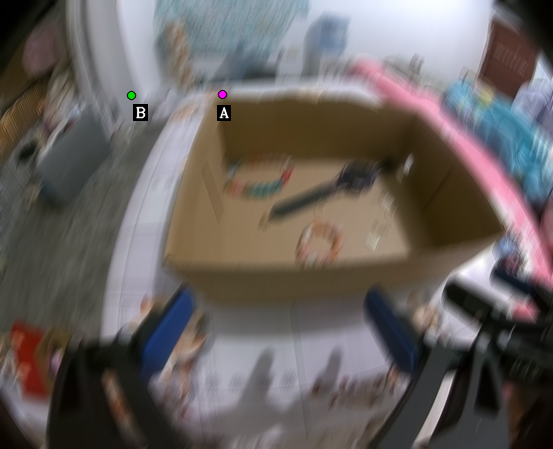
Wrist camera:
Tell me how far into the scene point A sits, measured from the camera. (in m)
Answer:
Its depth is about 0.488 metres.
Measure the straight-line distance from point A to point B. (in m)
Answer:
They're about 1.337 metres apart.
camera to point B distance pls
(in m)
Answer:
Point B sits about 1.096 metres away.
